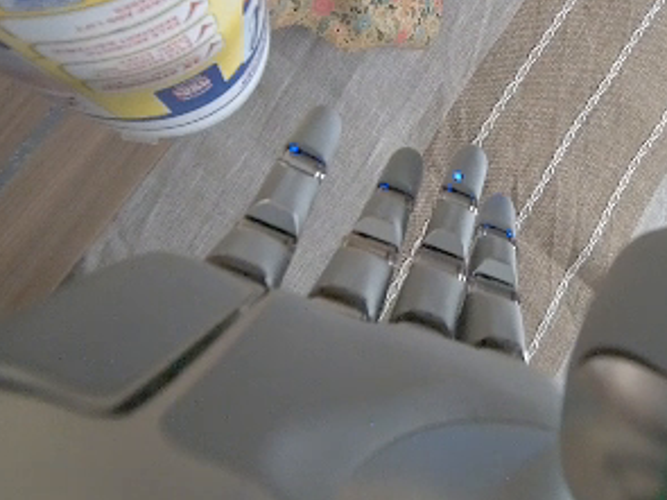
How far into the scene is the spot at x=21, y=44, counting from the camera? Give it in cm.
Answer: Looks like 15.3 cm.
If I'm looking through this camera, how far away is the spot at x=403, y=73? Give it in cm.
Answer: Its depth is about 65.6 cm.
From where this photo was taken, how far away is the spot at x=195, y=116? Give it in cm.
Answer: About 25.7 cm from the camera.
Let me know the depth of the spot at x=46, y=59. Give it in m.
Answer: That's 0.166 m.
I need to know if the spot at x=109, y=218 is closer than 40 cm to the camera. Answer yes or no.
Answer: No
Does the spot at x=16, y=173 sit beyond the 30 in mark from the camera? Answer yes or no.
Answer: No
